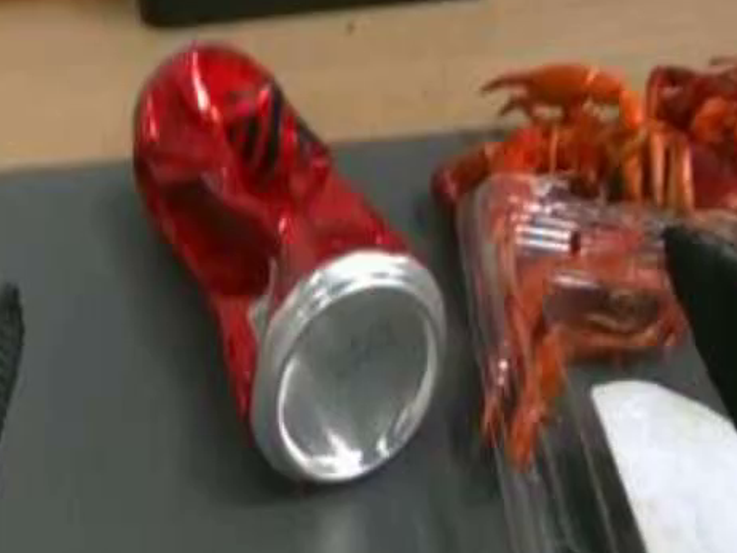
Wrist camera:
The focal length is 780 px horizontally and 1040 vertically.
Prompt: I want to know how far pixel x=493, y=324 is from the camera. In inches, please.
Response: Approximately 9.2 in.

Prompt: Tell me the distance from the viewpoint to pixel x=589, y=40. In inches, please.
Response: Approximately 18.1 in.

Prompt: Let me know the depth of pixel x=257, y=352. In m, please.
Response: Approximately 0.194 m.

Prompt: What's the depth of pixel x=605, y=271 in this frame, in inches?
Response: Approximately 9.7 in.

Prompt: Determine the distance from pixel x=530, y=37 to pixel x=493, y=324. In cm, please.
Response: Approximately 25.9 cm.

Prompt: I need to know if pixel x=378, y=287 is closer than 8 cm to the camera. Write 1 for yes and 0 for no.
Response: 0

